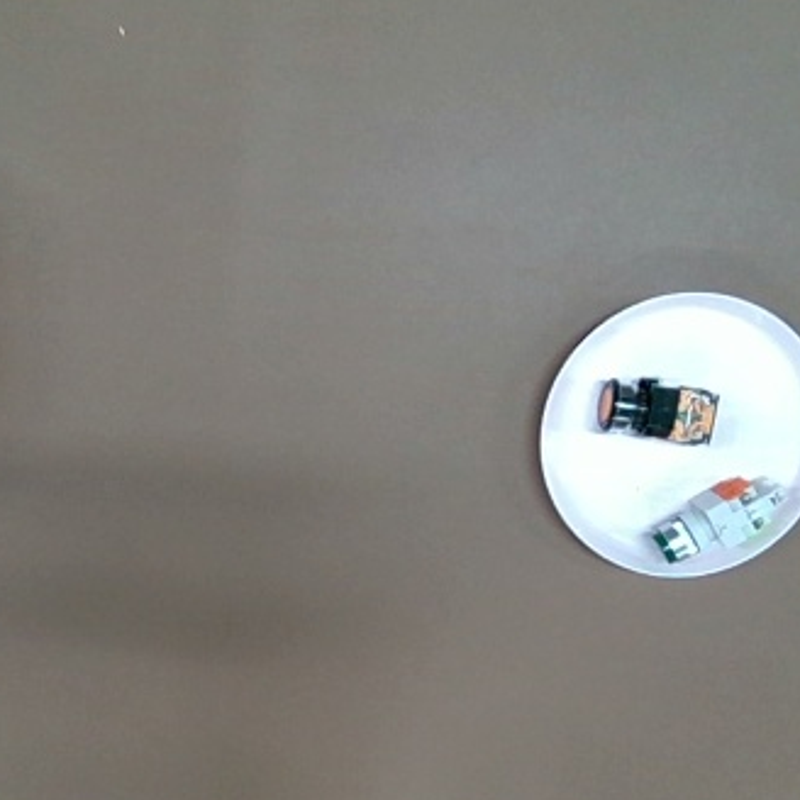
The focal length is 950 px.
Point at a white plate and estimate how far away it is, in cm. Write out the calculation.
Position in the image: (615, 484)
Opposite edges: (686, 293), (686, 576)
Size in the image = 576 - 293 = 283 px
Physical size: about 18.3 cm
Depth = focal length * physical size / size in the image = 950 * 18.3 / 283 = 61.4 cm
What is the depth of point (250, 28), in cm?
59.1
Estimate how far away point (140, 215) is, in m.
0.619
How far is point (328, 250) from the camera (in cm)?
61.5
